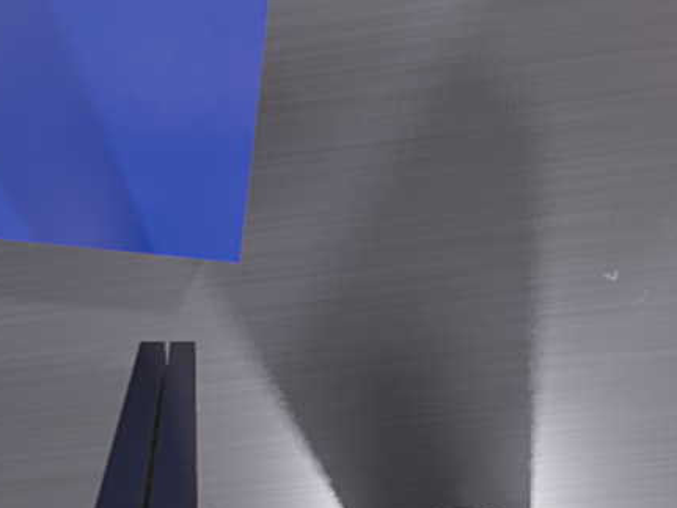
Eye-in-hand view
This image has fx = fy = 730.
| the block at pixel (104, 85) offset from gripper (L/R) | 8 mm left. |
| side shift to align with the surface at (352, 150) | 42 mm right. |
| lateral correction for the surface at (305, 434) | 34 mm right. |
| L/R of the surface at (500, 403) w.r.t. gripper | Right. |
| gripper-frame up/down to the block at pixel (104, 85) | 60 mm up. |
